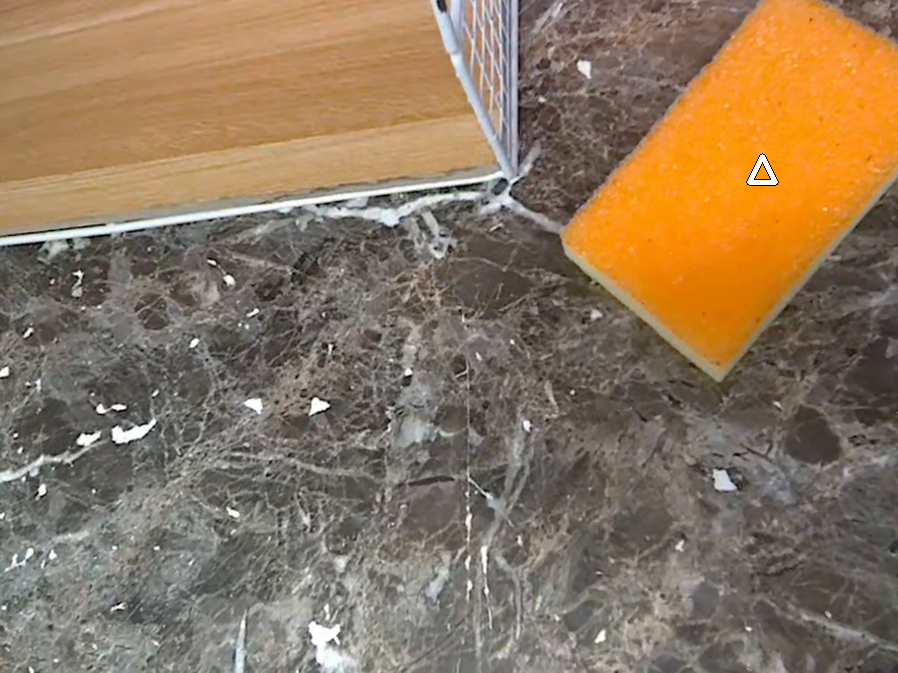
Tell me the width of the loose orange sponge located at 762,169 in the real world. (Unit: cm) 6.9 centimeters
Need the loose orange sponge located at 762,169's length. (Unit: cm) 11.9 centimeters
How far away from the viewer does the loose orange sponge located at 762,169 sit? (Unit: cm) 25.9 centimeters
